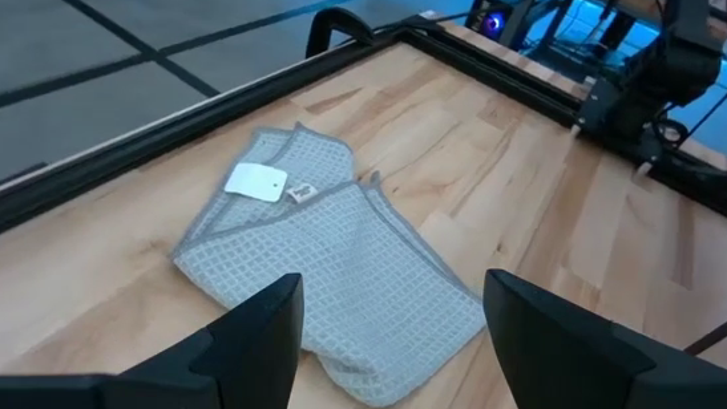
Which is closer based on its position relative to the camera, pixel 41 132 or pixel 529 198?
pixel 529 198

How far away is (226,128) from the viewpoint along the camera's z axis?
45.0cm

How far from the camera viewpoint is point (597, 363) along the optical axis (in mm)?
64

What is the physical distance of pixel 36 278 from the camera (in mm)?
285

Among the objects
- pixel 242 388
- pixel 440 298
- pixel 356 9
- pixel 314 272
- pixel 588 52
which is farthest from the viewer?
pixel 356 9

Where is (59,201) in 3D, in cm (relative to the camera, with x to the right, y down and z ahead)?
(-24.1, -0.3, 33.2)

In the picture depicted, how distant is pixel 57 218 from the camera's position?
32.1cm

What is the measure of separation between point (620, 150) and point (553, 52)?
253.4cm

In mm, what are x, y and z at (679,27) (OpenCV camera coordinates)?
(390, -219, 543)

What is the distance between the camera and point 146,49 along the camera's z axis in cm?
212.8

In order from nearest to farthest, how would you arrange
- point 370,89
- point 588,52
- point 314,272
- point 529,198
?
point 314,272 → point 529,198 → point 370,89 → point 588,52

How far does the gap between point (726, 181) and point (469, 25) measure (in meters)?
2.339

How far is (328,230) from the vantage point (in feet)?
1.172

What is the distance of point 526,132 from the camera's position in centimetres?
61.6

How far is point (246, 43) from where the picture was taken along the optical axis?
244.5cm

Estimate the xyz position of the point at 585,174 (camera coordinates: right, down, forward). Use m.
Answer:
(0.291, -0.039, 0.573)

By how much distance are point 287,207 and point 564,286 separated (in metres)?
0.273

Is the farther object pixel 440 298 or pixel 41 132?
pixel 41 132

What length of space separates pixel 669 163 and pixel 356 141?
17.82 inches

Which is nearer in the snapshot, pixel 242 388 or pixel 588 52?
pixel 242 388

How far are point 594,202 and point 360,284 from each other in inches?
13.84

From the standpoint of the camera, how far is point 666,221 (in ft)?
1.791

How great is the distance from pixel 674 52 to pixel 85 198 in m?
0.659
